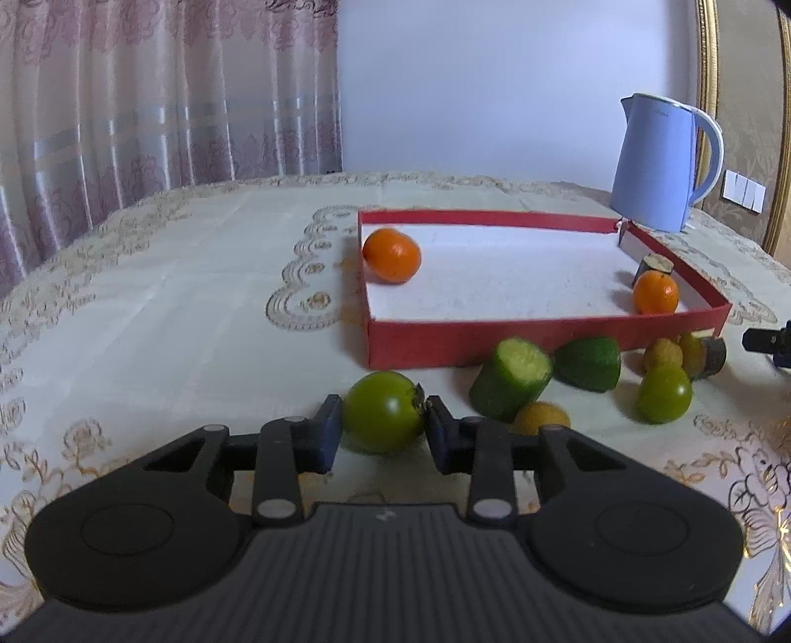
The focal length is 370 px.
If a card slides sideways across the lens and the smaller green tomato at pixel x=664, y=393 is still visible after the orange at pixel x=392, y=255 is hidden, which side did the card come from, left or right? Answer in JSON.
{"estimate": "left"}
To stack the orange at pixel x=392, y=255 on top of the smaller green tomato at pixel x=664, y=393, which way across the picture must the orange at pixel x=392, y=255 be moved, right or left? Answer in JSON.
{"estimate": "right"}
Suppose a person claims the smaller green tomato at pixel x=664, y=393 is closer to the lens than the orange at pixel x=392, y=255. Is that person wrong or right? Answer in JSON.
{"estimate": "right"}
